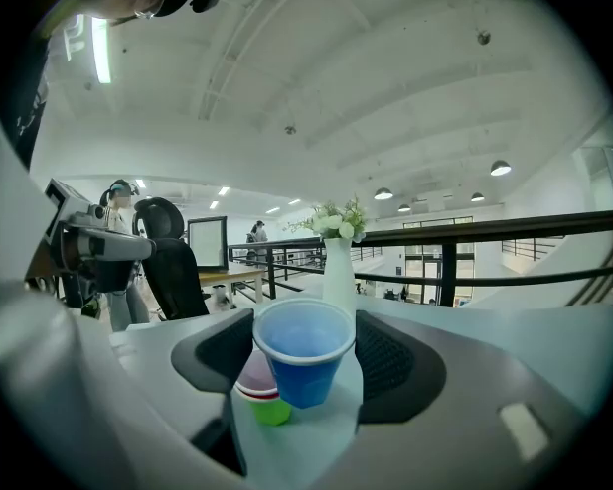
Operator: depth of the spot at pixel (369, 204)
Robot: Roughly 6.25 m
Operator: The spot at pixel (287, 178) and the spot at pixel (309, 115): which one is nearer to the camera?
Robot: The spot at pixel (309, 115)
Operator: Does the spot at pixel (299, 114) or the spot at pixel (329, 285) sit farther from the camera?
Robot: The spot at pixel (299, 114)
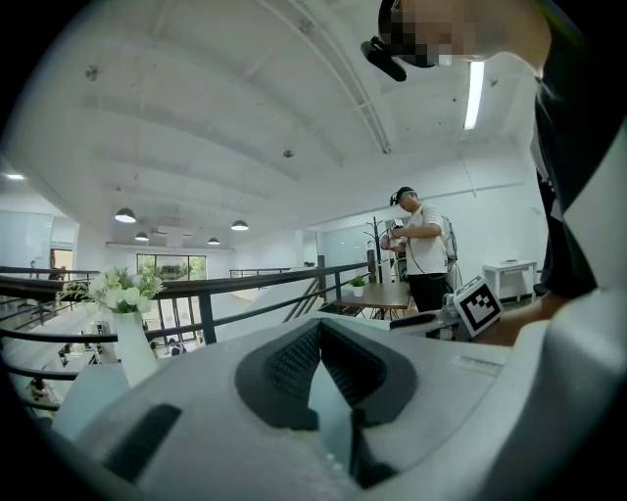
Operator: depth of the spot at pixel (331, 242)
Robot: Roughly 5.57 m
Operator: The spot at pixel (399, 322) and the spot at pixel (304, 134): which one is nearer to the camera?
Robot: The spot at pixel (399, 322)
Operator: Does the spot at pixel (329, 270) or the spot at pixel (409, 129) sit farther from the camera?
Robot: The spot at pixel (409, 129)
